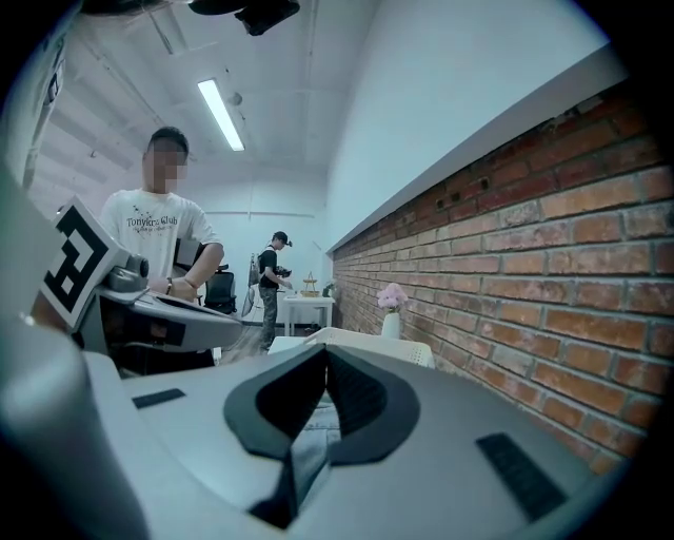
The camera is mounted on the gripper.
What is the distance between the camera and the spot at pixel <412, 313>?
Answer: 0.66 m.
What is the distance between the camera and the spot at pixel <209, 160>?
Answer: 2.44 m.
What is the distance between the camera and the spot at pixel <235, 199>?
Answer: 2.64 m.
